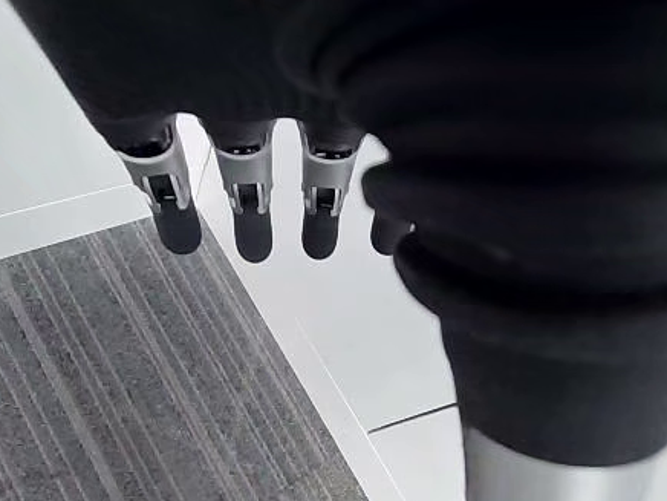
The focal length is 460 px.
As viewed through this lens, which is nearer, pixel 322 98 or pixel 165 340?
pixel 322 98

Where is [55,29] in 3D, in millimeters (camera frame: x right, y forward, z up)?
(-36, 64, 29)

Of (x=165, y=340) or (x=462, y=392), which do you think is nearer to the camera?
(x=462, y=392)

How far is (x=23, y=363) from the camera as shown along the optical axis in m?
0.55

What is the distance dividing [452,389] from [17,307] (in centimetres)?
51.7

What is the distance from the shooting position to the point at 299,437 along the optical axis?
61.8cm

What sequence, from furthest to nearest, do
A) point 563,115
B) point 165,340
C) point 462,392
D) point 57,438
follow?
1. point 165,340
2. point 57,438
3. point 462,392
4. point 563,115

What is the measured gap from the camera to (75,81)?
2.85 inches

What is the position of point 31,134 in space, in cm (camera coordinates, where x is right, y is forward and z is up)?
(-29.7, 47.3, 11.4)

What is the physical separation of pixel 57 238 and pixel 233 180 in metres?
0.55

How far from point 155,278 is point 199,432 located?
0.21 metres

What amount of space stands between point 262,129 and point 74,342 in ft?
1.81

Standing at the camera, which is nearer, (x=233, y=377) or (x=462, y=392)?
(x=462, y=392)

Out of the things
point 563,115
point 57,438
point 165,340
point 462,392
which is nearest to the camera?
point 563,115

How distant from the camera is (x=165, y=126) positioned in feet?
0.40

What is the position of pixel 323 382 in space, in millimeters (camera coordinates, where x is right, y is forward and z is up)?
(-12, 596, -171)

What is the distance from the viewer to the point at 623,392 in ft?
0.18

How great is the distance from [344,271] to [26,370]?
1.297ft

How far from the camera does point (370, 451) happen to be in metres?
0.57

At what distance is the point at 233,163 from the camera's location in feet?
0.49

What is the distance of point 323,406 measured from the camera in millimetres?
619

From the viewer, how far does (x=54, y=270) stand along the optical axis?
0.60 m

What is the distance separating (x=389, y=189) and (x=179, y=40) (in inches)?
1.33
